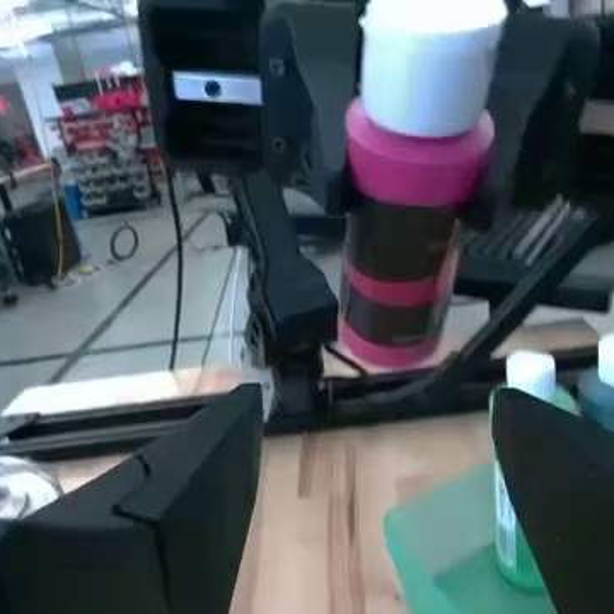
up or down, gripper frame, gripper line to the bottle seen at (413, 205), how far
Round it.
Up: 4 centimetres.
